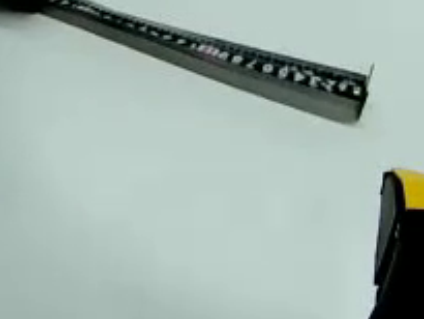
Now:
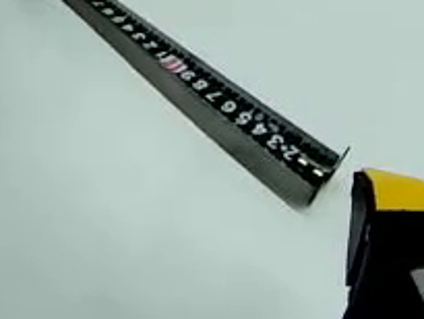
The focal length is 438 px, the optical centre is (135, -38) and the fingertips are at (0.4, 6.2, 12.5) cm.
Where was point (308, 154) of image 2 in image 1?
[344, 81]
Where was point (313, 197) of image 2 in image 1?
[360, 111]
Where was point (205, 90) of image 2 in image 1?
[243, 62]
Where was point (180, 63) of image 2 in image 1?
[212, 48]
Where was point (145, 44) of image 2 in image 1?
[174, 43]
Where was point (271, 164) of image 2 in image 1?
[319, 98]
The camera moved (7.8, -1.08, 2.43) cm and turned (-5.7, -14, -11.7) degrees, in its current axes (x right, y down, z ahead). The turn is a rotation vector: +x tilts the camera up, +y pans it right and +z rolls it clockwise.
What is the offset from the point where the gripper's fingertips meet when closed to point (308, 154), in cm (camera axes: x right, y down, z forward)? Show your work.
In image 1: (344, 81)
Lens distortion: large, but it mostly cancels out here
Corrected for the turn = (344, 81) rotated by (5.7, 14, 11.7) degrees = (456, 106)
Parallax in x = 456 - 308 = 148 px
Pixels from centre = 456 - 135 = 321 px
Depth = (focal length · move right - pixels from centre · move ahead) / parallax = (438 · 7.8 - 321 · 2.43) / 148 = (3416.4 - 780.03) / 148 = 2636.37 / 148 = 17.8 cm
Right of the camera ≈ 8.0 cm
Down from the camera ≈ 8.9 cm
Offset = (right, down, depth) - fingertips = (8.0, 8.9, 17.8) - (0.4, 6.2, 12.5) = (7.6, 2.7, 5.3) cm
Would the fingertips close on that exact spot? no
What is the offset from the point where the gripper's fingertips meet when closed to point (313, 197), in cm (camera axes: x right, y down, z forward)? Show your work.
In image 1: (360, 111)
Lens distortion: large, but it mostly cancels out here
Corrected for the turn = (360, 111) rotated by (5.7, 14, 11.7) degrees = (467, 143)
Parallax in x = 467 - 313 = 154 px
Pixels from centre = 467 - 135 = 332 px
Depth = (focal length · move right - pixels from centre · move ahead) / parallax = (438 · 7.8 - 332 · 2.43) / 154 = (3416.4 - 806.76) / 154 = 2609.64 / 154 = 16.9 cm
Right of the camera ≈ 8.2 cm
Down from the camera ≈ 10.8 cm
Offset = (right, down, depth) - fingertips = (8.2, 10.8, 16.9) - (0.4, 6.2, 12.5) = (7.8, 4.6, 4.4) cm
Would the fingertips close on that exact spot? no
